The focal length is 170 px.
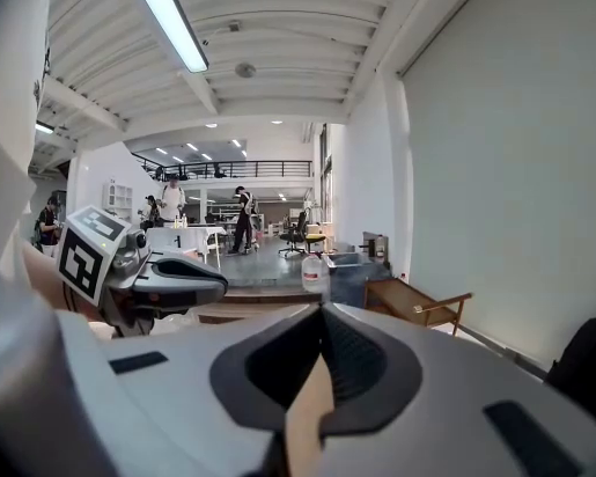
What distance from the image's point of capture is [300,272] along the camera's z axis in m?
3.127

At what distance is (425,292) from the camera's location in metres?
1.150

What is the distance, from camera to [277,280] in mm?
2742

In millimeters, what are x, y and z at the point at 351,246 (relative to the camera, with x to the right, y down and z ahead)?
(773, 119, 2483)

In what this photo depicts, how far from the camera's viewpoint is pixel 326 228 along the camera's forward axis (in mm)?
3923

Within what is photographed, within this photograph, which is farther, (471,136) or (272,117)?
(272,117)

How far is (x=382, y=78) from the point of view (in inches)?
45.79

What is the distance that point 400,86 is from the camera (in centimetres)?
114.9

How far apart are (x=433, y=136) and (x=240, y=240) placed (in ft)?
14.467

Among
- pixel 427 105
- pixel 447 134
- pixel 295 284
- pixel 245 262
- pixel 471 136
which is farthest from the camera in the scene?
pixel 245 262

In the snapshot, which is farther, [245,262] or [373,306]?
[245,262]

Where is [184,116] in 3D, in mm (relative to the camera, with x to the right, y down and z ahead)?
(-1845, -1836, 2151)

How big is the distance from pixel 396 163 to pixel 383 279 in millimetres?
986

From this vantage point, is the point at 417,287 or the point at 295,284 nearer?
the point at 417,287

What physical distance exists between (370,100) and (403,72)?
0.469 metres

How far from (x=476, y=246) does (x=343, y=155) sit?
2.496m

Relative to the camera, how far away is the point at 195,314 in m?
2.050

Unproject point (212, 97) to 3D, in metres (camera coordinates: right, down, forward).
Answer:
(-1.254, -1.892, 1.888)

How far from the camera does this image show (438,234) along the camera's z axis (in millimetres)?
1016

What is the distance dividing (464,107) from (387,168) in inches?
31.04

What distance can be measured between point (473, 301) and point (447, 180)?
0.800 m

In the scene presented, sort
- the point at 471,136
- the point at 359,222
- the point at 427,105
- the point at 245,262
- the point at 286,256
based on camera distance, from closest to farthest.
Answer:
the point at 471,136
the point at 427,105
the point at 359,222
the point at 245,262
the point at 286,256

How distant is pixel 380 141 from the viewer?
4.605 feet
